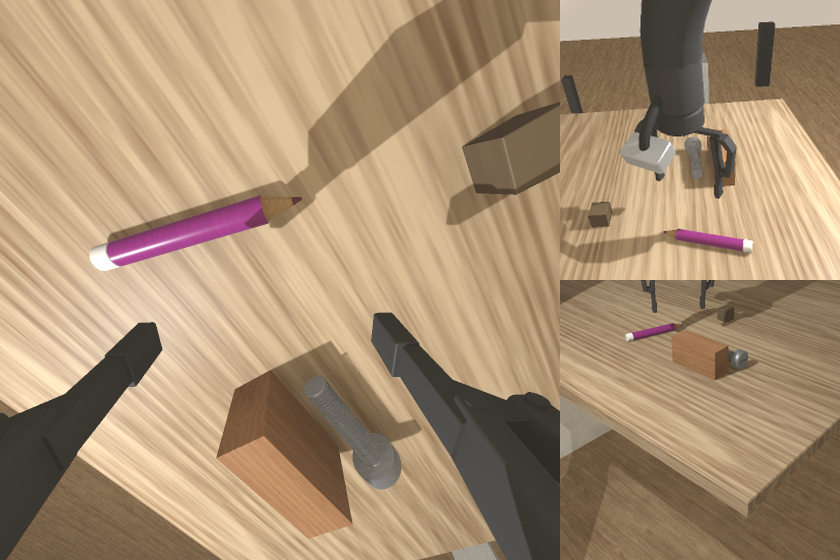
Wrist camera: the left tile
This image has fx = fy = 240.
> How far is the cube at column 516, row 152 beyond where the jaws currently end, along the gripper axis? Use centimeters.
Still 3.4 cm.
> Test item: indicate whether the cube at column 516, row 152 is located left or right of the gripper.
Right for the cube at column 516, row 152.
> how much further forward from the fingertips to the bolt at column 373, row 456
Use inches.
About 1.5 in along the axis.
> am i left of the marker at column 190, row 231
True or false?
false
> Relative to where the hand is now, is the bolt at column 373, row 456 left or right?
My answer: right.
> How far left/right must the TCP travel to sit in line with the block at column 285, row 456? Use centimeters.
Best guess: 1.0 cm right.
